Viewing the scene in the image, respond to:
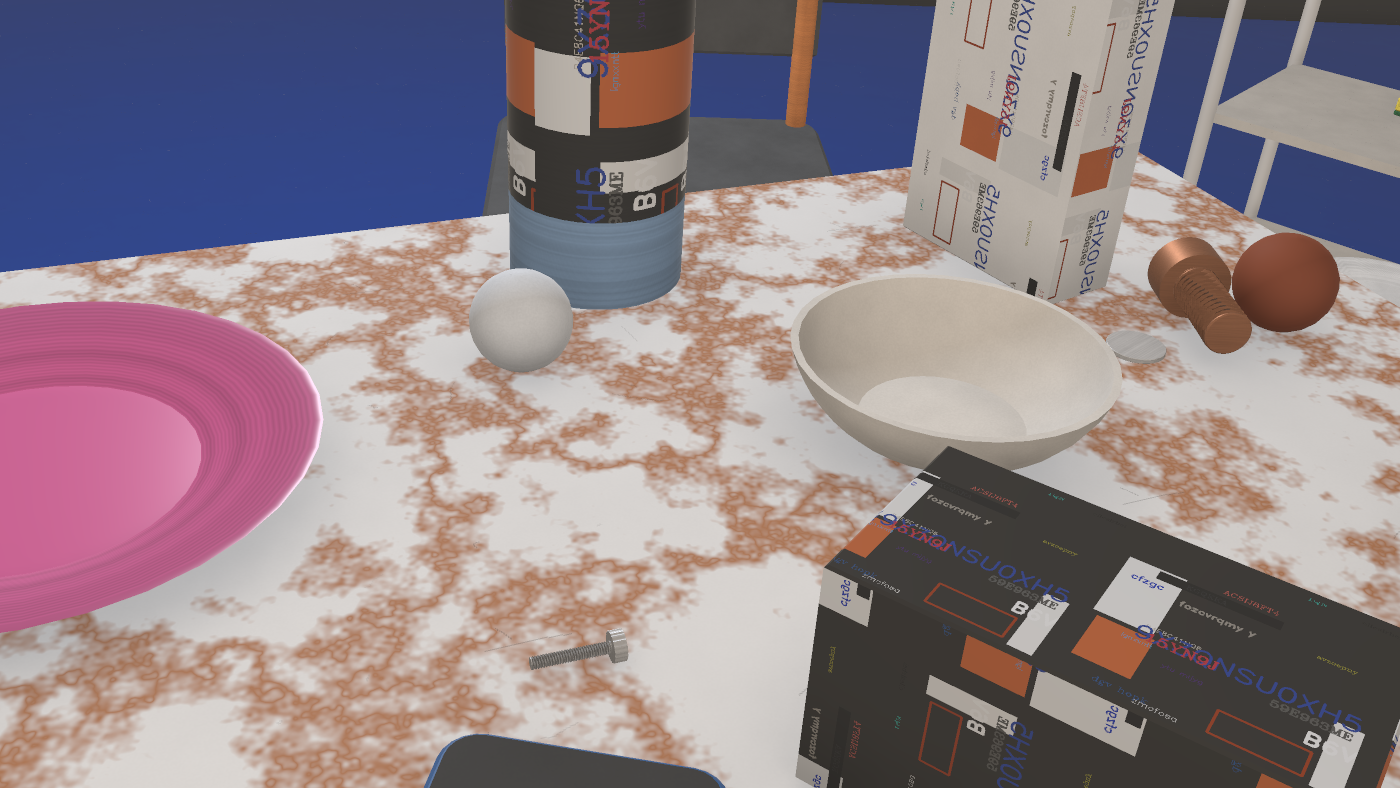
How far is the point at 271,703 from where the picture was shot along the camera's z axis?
14.92 inches

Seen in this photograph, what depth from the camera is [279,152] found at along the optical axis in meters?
2.87

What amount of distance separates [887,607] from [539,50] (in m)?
0.29

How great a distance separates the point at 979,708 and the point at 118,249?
96.02 inches

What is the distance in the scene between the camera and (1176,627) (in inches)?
12.43

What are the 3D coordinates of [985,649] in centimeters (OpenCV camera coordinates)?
(6.4, 5.8, 30.9)

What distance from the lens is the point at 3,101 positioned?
3024mm

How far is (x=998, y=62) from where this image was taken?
589mm

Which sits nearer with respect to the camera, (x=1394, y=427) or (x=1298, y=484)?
(x=1298, y=484)

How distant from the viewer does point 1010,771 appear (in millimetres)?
320

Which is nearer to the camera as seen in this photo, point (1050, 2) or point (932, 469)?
point (932, 469)

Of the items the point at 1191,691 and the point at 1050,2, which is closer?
the point at 1191,691

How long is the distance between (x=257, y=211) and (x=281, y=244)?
84.21 inches

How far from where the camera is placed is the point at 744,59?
3556mm

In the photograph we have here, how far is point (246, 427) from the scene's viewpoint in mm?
473

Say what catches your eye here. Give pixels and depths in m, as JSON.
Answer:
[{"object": "ball", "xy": [521, 320], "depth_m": 0.508}]

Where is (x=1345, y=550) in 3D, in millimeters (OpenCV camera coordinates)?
(220, 53, 467)

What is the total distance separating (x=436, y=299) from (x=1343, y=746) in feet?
1.31
